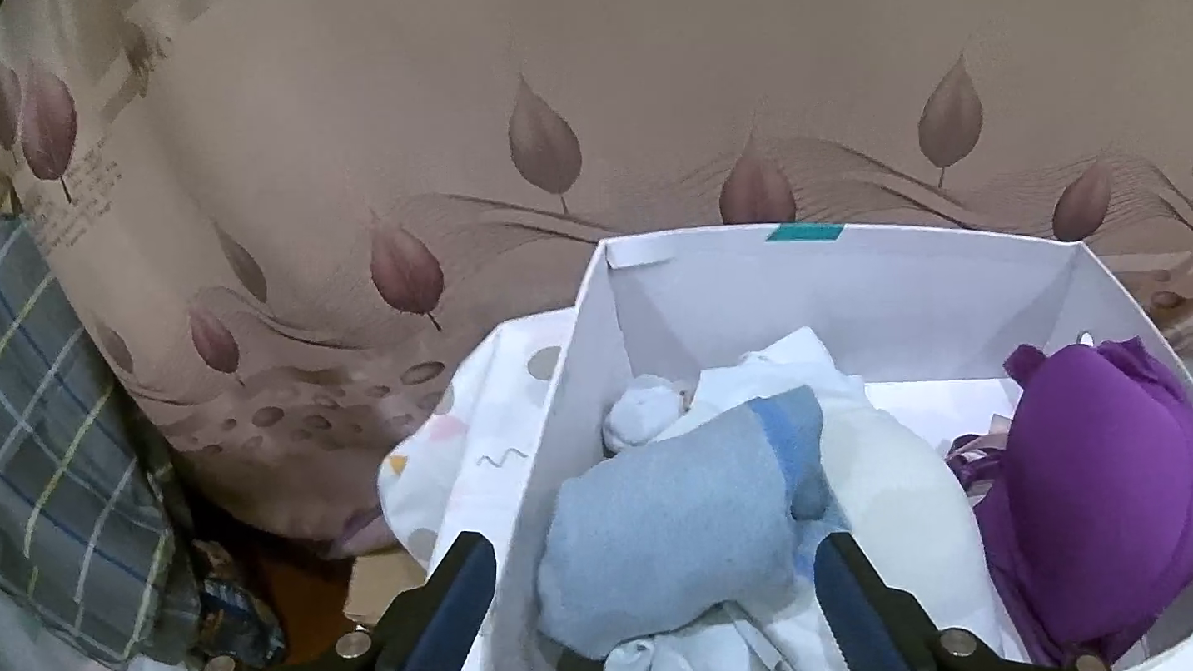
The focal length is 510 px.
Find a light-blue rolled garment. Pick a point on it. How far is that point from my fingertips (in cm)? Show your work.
Where the fingertips would meet: at (654, 537), depth ≈ 13.1 cm
Light-blue rolled garment: at (674, 519), depth ≈ 12.9 cm
Forward = object depth - fingertip depth = 12.9 - 13.1 = -0.2 cm
Right of the fingertips ≈ 0.5 cm
Down from the fingertips ≈ -0.5 cm
Straight-line distance = √(forward² + right² + down²) = √((-0.2)² + 0.5² + (-0.5)²) = 0.7 cm
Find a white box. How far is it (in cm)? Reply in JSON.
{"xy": [573, 370], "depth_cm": 19.9}
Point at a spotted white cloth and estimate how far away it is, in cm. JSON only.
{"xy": [474, 438], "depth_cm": 31.9}
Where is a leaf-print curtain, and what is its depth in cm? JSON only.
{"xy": [573, 86], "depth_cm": 28.7}
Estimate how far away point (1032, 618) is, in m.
0.178
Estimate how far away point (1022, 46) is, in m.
0.215
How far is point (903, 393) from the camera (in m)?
0.306
